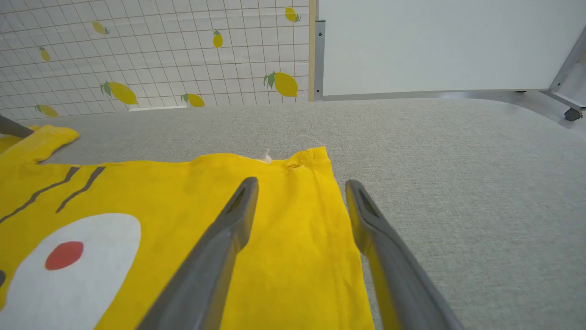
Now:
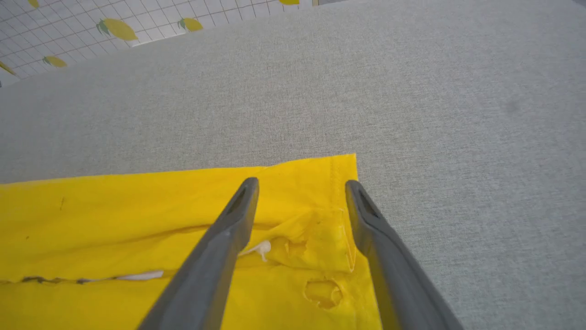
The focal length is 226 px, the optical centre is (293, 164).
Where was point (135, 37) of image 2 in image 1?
[136, 102]
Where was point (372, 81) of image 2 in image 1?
[379, 186]
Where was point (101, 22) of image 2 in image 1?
[106, 83]
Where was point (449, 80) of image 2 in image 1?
[465, 195]
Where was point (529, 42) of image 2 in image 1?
[533, 160]
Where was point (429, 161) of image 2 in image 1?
[465, 306]
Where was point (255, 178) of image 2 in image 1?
on the gripper
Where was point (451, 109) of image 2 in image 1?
[475, 231]
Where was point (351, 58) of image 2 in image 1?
[354, 158]
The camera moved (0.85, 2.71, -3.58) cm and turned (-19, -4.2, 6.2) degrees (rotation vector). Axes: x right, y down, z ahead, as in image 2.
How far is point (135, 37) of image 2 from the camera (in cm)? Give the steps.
In image 1: (136, 102)
Lens distortion: small
Corrected for the turn = (136, 102) rotated by (19, 4.2, -6.2) degrees = (129, 36)
Parallax in x = 129 - 135 = -6 px, too small to triangulate
Estimated depth: about 79.7 cm
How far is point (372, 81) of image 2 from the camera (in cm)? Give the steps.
In image 1: (379, 186)
Lens distortion: small
Corrected for the turn = (379, 186) rotated by (19, 4.2, -6.2) degrees = (399, 98)
Parallax in x = 399 - 372 = 27 px
Pixels from centre = 399 - 293 = 106 px
Depth = (focal length * move right - pixels from centre * move ahead) / parallax = (226 * 0.85 - 106 * (-3.58)) / 27 = (192.1 - (-379.48)) / 27 = 571.58 / 27 = 21.2 cm
